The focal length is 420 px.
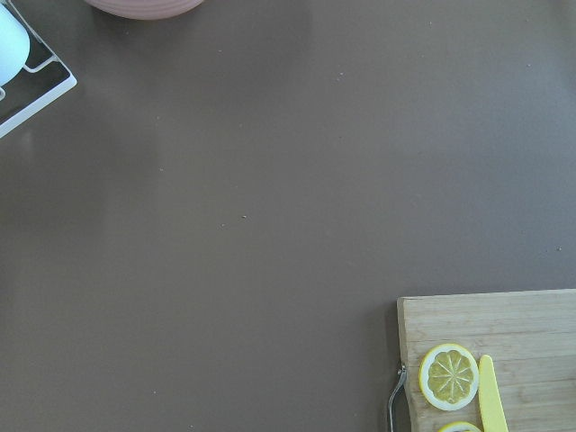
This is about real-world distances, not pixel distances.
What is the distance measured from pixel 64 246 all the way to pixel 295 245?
0.684 ft

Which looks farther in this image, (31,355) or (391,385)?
(391,385)

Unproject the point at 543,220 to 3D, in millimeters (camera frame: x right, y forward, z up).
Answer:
(273, 449, -2)

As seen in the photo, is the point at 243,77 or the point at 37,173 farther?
the point at 243,77

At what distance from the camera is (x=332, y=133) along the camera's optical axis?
430mm

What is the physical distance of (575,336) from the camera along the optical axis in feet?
1.353

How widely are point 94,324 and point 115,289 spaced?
3.4 cm

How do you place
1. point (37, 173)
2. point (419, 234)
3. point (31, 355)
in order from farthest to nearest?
1. point (419, 234)
2. point (37, 173)
3. point (31, 355)

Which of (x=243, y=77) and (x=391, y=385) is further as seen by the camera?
(x=243, y=77)

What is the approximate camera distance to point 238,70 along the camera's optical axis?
427mm

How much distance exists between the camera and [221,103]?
0.417m

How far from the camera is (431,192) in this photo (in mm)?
435

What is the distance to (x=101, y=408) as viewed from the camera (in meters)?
0.353

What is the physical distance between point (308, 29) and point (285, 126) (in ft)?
0.374

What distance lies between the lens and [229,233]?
396 mm

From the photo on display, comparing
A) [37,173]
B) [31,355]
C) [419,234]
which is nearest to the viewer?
[31,355]

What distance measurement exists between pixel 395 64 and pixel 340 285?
24.7cm

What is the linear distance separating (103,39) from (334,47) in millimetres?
235

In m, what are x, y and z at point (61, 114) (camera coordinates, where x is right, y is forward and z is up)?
(-0.213, 0.392, 0.097)

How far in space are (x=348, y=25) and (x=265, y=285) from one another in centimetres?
29.3

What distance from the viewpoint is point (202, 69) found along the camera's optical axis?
1.382ft

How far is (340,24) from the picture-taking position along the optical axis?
45.4cm

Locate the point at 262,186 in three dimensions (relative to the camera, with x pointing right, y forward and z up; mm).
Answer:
(-25, 409, 31)
